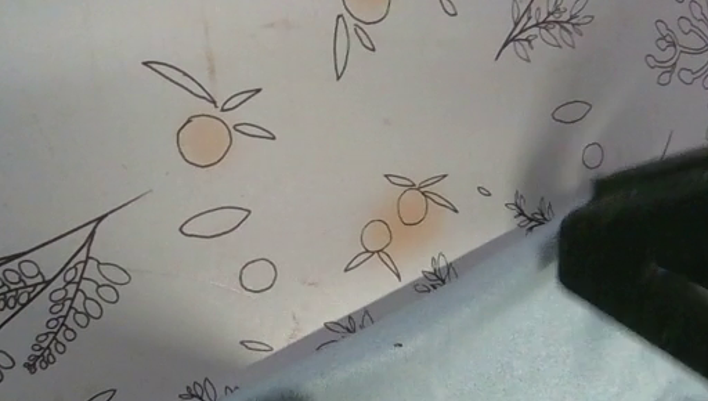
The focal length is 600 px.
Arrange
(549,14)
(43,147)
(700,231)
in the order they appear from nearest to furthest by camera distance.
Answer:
(43,147) < (700,231) < (549,14)

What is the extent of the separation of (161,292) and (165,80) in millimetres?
31

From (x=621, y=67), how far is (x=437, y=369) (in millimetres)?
76

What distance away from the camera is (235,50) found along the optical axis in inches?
3.55

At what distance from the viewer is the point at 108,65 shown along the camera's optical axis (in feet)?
0.263

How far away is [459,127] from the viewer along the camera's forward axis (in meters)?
0.114

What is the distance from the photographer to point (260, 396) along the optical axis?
0.095 metres

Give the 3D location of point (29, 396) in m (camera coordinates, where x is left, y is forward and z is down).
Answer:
(0.045, 0.076, 0.027)

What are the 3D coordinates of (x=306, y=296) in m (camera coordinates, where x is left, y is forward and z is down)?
(0.008, 0.099, 0.016)

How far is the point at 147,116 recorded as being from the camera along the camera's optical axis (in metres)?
0.083

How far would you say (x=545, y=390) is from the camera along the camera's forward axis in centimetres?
12.9

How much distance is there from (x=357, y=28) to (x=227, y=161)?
3.2cm

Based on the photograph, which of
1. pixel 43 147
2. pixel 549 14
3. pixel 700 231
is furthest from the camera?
pixel 549 14

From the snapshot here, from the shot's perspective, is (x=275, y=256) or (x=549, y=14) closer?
(x=275, y=256)

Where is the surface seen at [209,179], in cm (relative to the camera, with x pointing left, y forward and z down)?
(2.2, 8.9, -0.3)

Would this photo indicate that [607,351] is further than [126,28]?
Yes

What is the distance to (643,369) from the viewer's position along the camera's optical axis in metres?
0.145

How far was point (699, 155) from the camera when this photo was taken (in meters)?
0.121

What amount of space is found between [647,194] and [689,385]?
76mm

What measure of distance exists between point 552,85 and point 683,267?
4.4 centimetres

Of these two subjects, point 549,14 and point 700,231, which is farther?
point 549,14

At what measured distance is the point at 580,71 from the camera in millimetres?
130

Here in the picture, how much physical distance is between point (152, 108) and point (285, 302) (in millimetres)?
37
